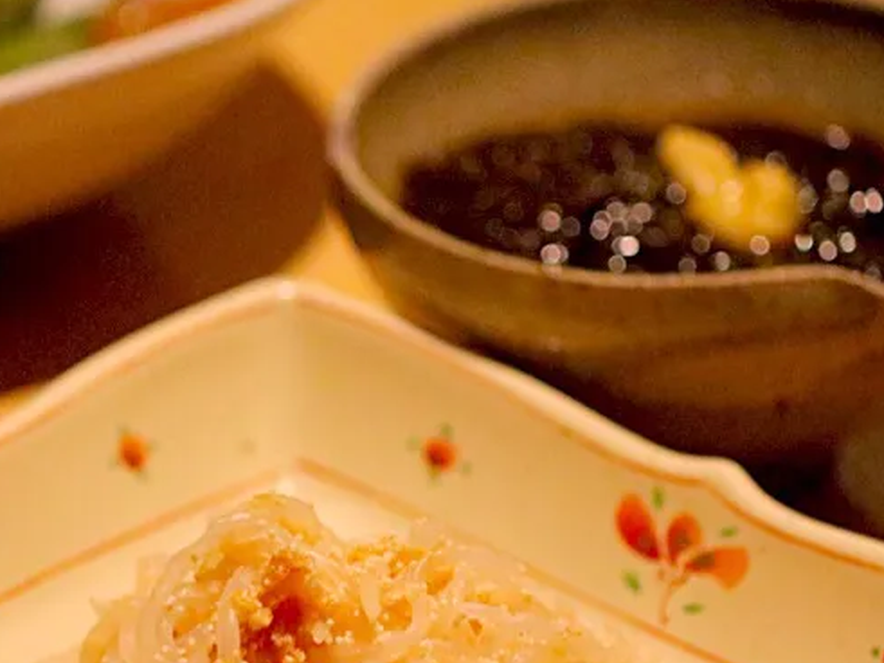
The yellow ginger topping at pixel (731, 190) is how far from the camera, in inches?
15.8

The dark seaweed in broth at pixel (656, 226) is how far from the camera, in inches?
15.7

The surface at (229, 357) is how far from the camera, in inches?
15.3

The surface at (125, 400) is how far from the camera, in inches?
15.0

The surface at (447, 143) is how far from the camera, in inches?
16.6

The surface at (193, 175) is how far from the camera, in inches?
19.0

